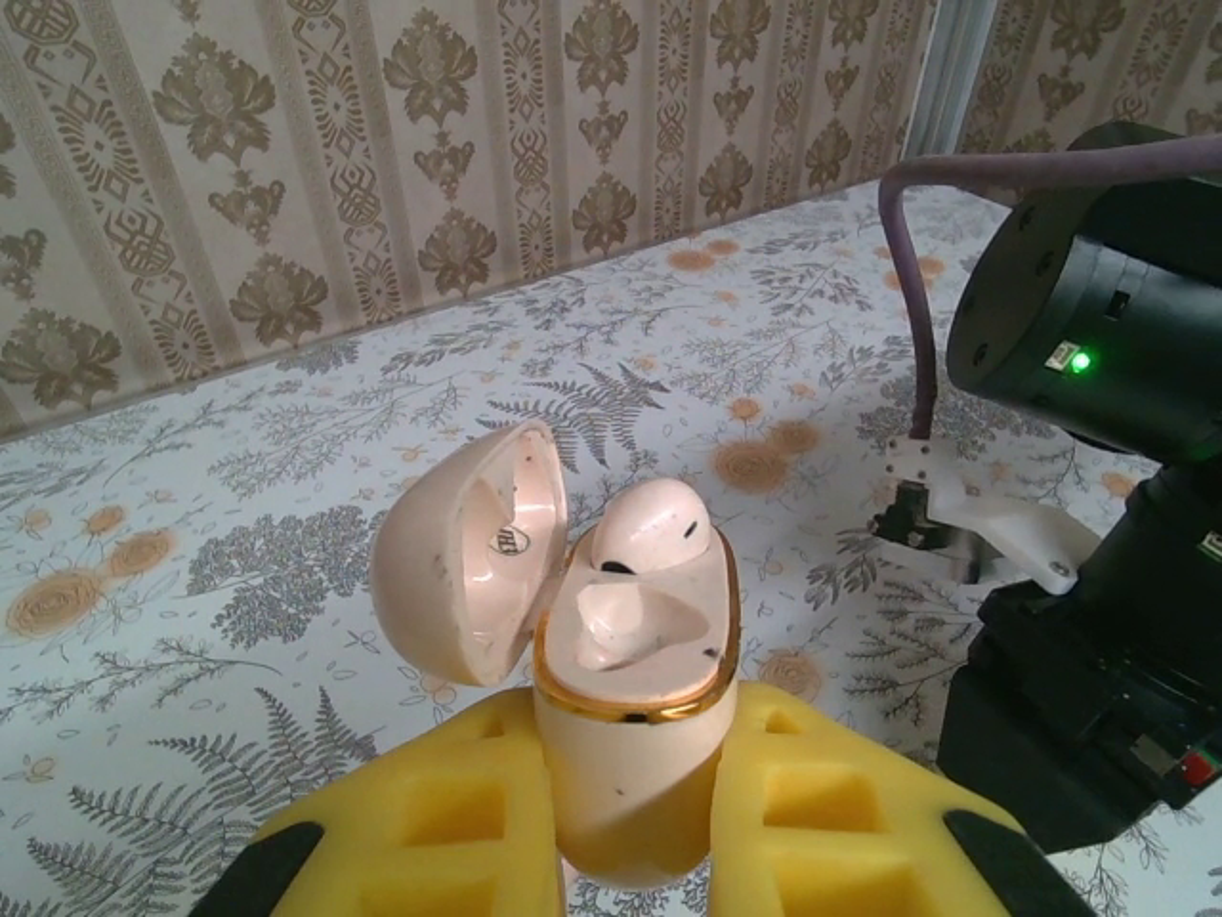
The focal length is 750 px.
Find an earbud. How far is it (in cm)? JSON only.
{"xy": [655, 526], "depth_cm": 9.5}
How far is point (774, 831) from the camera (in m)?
0.059
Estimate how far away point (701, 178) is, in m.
0.703
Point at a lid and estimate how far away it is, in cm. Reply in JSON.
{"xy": [478, 505], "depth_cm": 8.8}
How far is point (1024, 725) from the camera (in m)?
0.228
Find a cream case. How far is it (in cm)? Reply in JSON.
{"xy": [631, 619], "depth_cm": 8.6}
